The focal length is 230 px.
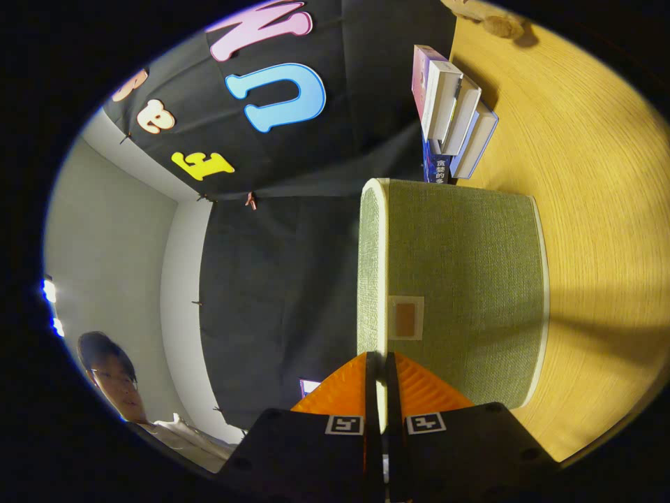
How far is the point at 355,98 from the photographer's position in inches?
22.07

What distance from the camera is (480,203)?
0.17 metres

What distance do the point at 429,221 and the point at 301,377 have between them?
1229 millimetres

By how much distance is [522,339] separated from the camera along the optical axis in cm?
13.7

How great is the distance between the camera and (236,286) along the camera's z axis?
51.89 inches

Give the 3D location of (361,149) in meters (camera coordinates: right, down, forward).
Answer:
(0.091, -0.477, 0.850)

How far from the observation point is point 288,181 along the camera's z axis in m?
1.19

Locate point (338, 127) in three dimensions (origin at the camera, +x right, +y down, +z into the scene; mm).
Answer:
(-10, -516, 724)

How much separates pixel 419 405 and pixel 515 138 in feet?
1.03

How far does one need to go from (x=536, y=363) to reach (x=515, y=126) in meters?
0.31

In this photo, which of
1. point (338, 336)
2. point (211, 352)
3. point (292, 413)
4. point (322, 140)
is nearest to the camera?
point (292, 413)

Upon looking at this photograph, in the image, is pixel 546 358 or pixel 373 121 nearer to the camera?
pixel 546 358

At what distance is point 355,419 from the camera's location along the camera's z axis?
6.2 cm

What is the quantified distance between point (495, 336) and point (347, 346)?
1.00 metres

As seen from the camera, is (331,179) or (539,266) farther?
(331,179)

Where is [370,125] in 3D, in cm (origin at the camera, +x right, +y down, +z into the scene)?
(9.9, -51.3, 69.1)

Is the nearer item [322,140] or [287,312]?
[322,140]

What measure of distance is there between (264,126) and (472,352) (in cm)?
95.2

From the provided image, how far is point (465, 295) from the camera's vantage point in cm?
15.4

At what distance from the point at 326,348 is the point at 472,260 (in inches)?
42.01

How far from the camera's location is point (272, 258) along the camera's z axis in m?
1.27

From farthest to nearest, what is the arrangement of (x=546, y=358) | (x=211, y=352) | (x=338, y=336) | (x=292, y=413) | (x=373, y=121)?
(x=211, y=352) > (x=338, y=336) > (x=373, y=121) > (x=546, y=358) > (x=292, y=413)

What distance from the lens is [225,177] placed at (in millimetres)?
1211
